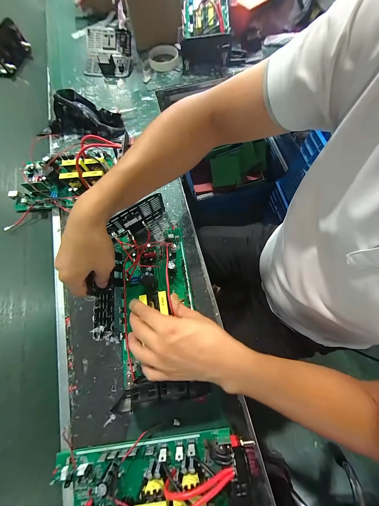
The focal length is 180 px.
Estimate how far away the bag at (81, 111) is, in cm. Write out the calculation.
Edge pixels: (48, 125), (125, 130)
True size ≈ 18.5 cm
Size in the image = sqrt((125 - 48)^2 + (130 - 125)^2) = 77 px
Distance = focal length * true size / size in the image = 180 * 18.5 / 77 = 43.2 cm
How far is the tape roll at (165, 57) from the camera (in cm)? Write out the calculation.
Edge pixels: (148, 58), (178, 58)
True size ≈ 8.8 cm
Size in the image = 178 - 148 = 30 px
Distance = focal length * true size / size in the image = 180 * 8.8 / 30 = 52.8 cm
